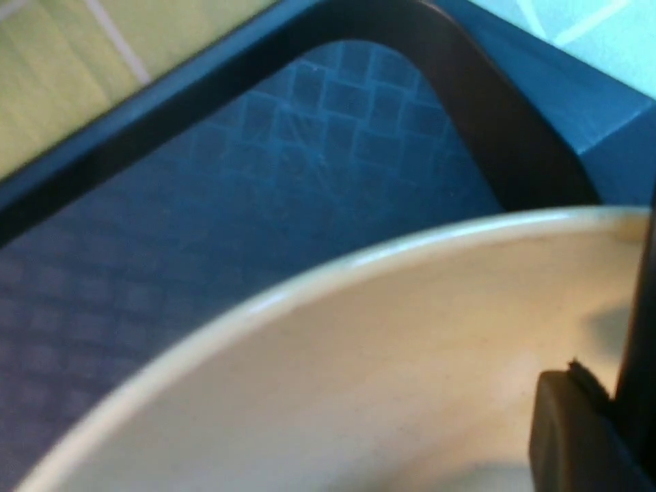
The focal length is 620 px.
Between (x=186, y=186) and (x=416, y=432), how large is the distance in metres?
0.088

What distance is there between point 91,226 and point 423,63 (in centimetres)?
9.9

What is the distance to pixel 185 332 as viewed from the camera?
0.569ft

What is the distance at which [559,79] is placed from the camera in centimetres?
15.2

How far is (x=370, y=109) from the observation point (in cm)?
17.0

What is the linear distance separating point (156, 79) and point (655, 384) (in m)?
0.138

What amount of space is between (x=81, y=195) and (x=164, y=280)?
1.20 inches

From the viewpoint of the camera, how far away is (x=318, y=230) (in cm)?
17.2

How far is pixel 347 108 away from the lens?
169mm

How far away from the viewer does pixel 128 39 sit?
166mm

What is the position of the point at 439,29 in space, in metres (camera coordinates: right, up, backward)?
(0.029, 0.057, -0.162)

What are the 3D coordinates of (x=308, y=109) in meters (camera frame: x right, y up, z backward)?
(-0.005, 0.037, -0.169)

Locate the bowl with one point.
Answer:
(407, 383)

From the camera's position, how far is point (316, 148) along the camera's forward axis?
6.71 inches

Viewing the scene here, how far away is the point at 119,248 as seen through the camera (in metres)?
0.172
